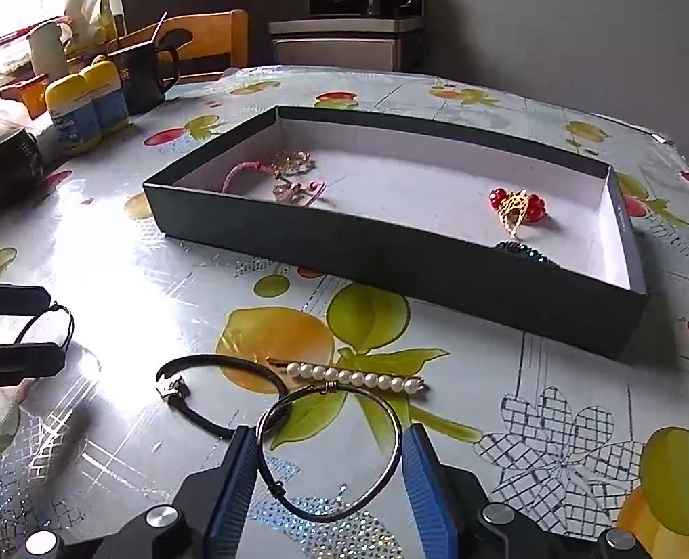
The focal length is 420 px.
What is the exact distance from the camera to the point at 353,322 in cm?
20.3

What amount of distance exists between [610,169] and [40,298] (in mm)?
393

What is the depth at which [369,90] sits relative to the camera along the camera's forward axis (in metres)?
0.56

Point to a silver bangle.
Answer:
[332, 455]

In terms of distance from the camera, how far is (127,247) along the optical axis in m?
0.27

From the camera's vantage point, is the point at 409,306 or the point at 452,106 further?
the point at 452,106

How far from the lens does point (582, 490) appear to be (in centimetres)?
12.7

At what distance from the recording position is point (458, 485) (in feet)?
0.26

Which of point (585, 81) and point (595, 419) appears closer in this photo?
point (595, 419)

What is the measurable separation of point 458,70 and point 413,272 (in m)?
1.36

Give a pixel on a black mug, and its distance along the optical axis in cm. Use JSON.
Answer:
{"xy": [145, 72], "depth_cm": 55.9}

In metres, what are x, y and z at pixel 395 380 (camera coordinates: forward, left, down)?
(0.168, -0.021, 0.041)

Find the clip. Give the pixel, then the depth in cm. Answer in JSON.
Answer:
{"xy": [352, 377], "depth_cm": 17.1}

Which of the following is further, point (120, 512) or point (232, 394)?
point (232, 394)

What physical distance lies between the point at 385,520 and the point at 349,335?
90 millimetres

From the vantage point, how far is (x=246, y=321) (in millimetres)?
205

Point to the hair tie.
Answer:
[203,394]

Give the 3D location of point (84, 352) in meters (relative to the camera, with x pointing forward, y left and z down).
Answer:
(0.192, 0.141, 0.035)

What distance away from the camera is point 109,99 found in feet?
1.59

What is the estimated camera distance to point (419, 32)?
118.1 centimetres

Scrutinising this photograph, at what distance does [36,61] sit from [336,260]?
744mm
